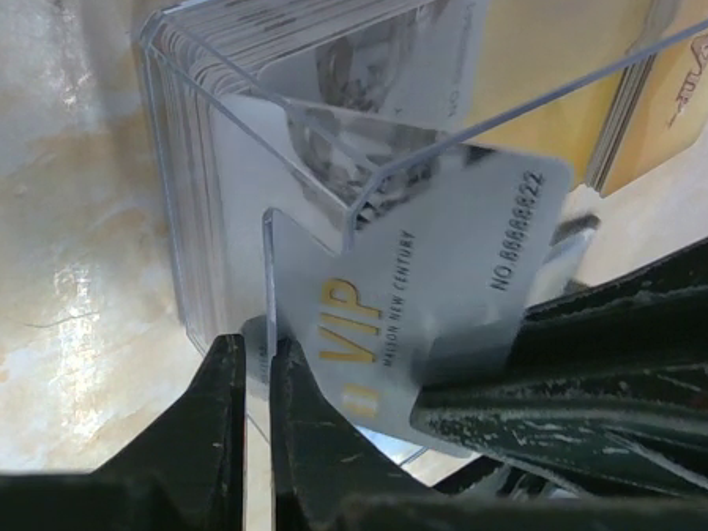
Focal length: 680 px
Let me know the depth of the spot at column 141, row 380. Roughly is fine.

180 mm

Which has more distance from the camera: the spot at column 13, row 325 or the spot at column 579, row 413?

the spot at column 13, row 325

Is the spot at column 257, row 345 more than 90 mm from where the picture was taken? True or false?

true

